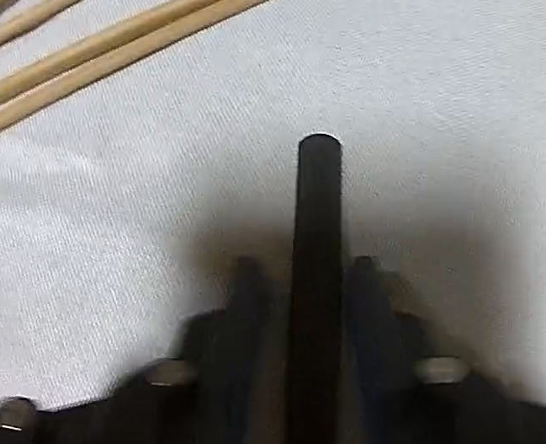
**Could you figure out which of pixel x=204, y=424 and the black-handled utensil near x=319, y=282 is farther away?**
The black-handled utensil near x=319, y=282

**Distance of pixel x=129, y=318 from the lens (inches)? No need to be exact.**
5 in

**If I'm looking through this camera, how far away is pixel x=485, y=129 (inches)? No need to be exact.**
6 in

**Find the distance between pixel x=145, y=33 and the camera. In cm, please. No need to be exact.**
16 cm

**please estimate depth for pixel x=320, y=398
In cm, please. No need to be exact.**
12 cm

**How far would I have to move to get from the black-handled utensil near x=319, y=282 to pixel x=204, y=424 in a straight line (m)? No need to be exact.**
0.06 m

